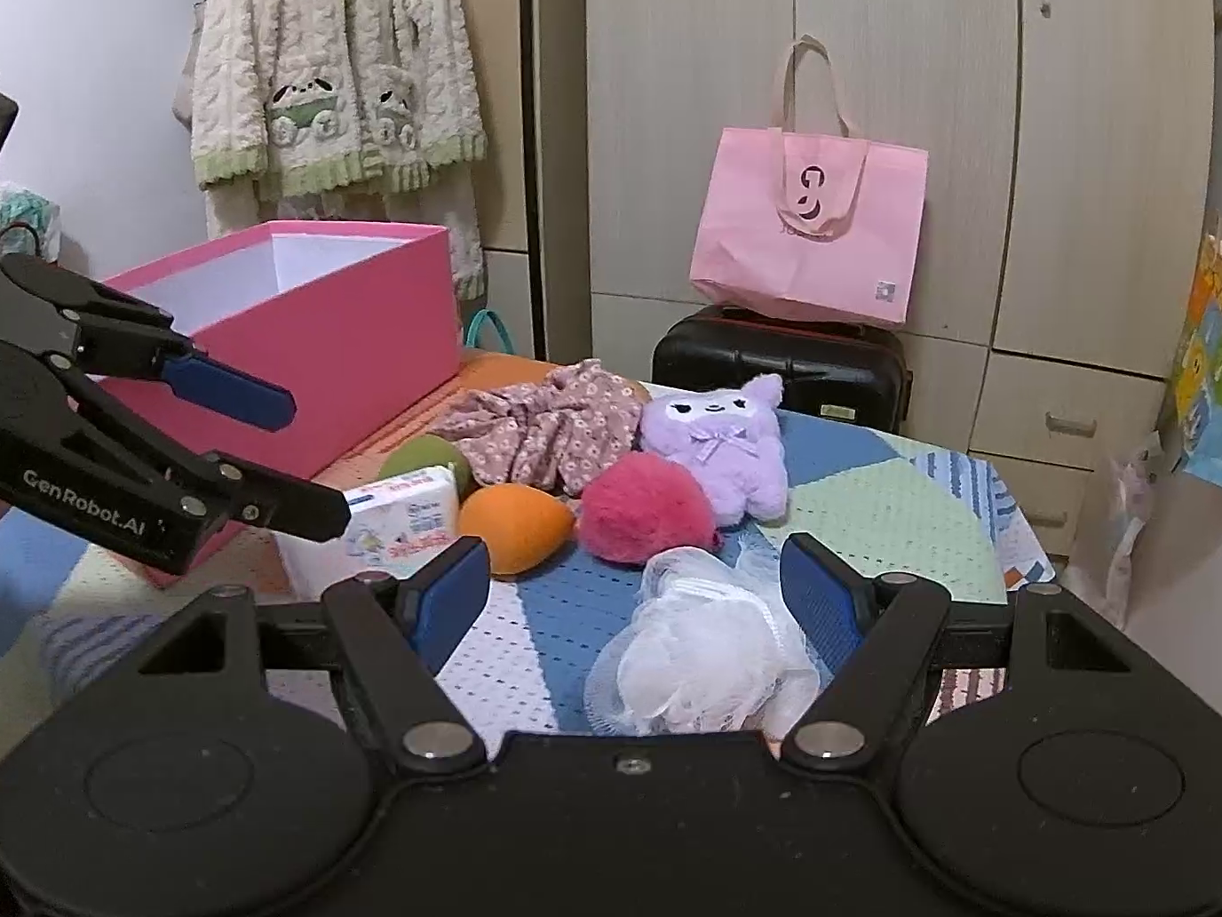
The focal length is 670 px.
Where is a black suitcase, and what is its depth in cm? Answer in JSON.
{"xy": [837, 370], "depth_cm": 85.9}
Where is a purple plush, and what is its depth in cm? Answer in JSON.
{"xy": [724, 434], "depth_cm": 33.5}
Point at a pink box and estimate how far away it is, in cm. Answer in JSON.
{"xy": [344, 310], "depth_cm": 35.8}
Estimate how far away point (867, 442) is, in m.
0.402
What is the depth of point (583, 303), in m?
1.355
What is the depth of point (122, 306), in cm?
19.5
